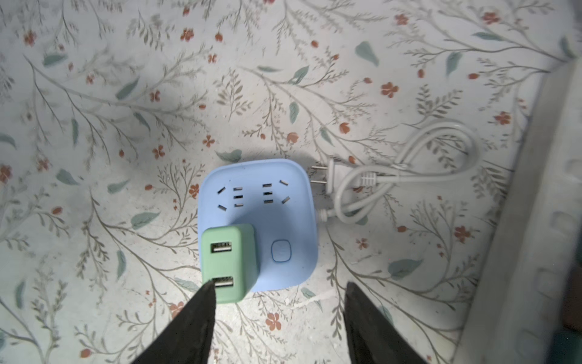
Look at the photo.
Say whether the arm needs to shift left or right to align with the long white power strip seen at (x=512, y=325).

right

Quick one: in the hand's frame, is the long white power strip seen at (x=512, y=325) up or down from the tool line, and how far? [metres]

down: 0.060

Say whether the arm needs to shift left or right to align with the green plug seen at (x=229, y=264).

left

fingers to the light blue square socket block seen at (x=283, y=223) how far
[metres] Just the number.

0.073

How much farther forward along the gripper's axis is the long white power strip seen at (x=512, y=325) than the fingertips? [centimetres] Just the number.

1.9

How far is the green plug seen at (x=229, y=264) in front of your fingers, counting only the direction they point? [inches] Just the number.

0.9

